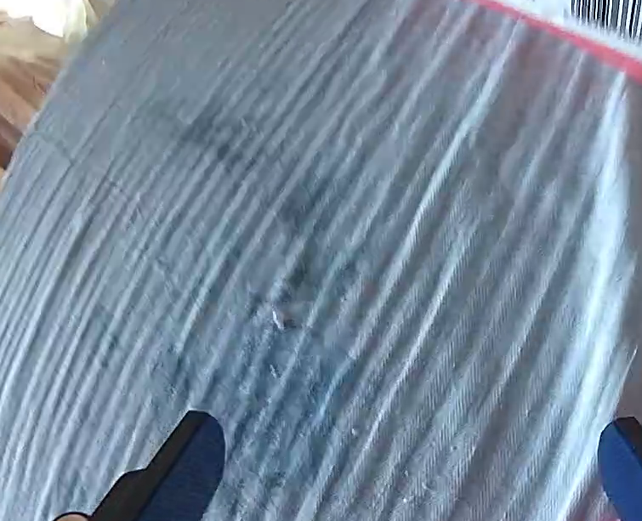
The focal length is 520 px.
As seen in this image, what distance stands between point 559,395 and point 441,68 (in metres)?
0.112

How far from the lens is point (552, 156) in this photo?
5.39 inches

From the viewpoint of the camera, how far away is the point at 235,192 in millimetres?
177

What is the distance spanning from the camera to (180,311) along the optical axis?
0.167 metres

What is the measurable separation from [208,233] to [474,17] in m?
0.121

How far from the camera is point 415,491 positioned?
11.8 cm

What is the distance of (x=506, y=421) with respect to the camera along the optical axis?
116 mm

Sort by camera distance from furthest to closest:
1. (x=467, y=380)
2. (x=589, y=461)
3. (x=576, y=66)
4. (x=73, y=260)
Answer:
(x=73, y=260)
(x=576, y=66)
(x=467, y=380)
(x=589, y=461)

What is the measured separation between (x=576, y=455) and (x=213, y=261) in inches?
4.82

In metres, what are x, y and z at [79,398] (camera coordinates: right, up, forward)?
(-0.089, -0.048, 0.171)

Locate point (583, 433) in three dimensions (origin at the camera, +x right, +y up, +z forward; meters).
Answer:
(0.061, -0.041, 0.107)

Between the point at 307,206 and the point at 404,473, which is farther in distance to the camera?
the point at 307,206

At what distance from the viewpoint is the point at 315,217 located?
0.160 metres

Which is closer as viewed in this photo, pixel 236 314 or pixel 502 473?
pixel 502 473

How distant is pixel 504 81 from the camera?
0.153m

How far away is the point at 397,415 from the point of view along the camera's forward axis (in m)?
0.127

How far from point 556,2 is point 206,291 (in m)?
0.146

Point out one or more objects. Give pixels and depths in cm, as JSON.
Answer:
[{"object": "striped table", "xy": [324, 213], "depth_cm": 15.9}]
